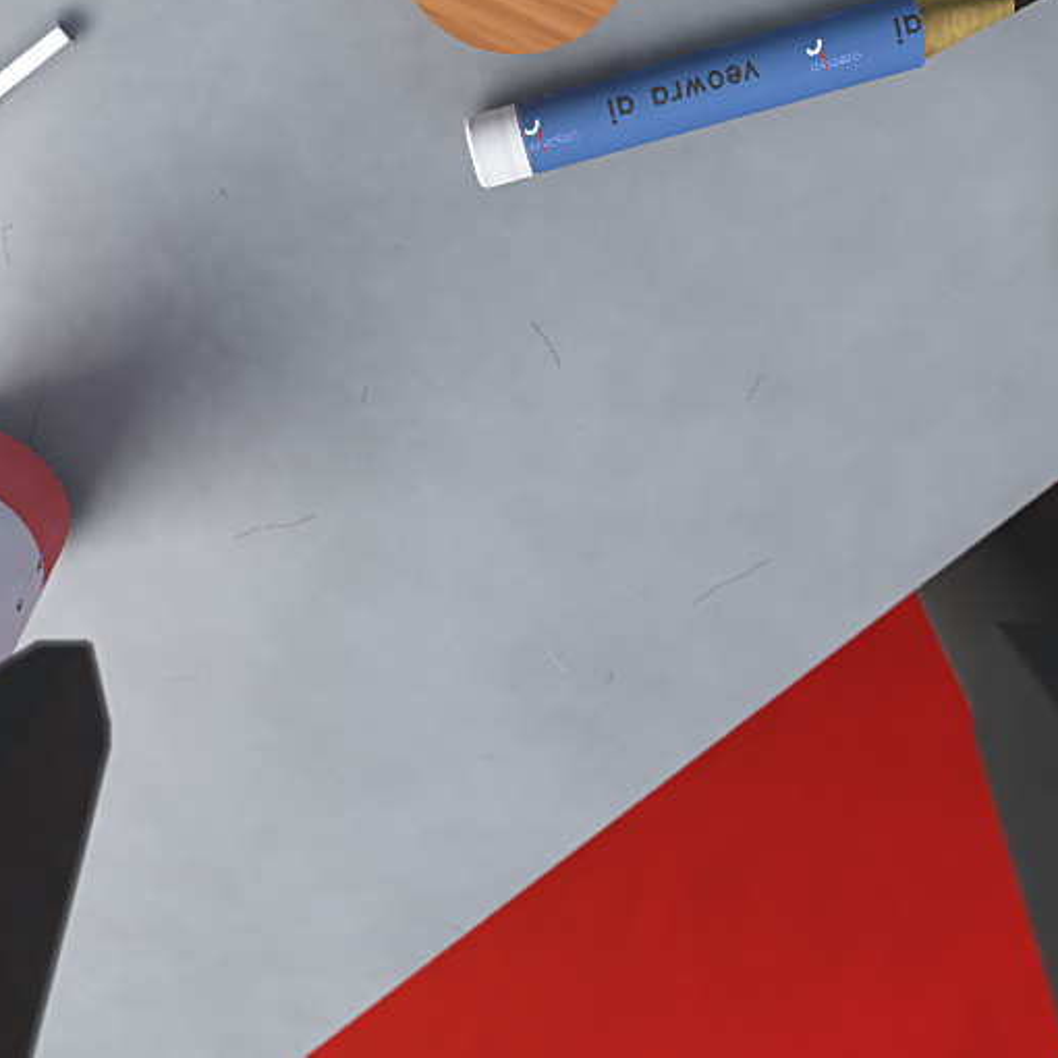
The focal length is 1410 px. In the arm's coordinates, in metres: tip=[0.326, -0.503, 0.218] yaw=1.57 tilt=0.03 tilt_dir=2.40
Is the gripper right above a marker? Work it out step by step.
Marker: pixel (729, 81)
Where the gripper would land: (501, 29)
Offset right in the image ≈ 0.052 m
Offset up in the image ≈ -0.019 m
Image right, in the arm's axes = (cos(yaw), sin(yaw)) = (cos(1.57), sin(1.57)) = (0.001, 1.000)
Image up, in the arm's axes = (-sin(yaw), cos(yaw)) = (-1.000, 0.001)
Move = offset right × image right + offset up × image up = 0.052 × (0.001, 1.000) + (-0.019) × (-1.000, 0.001) = (0.019, 0.052) m
Goal = tip + move = (0.326, -0.503) + (0.019, 0.052) = (0.345, -0.451) m
Distance to move = √(0.019² + 0.052²) = 0.055 m
Lined up (within 0.02 m)? 0.055 ≥ 0.02, so no
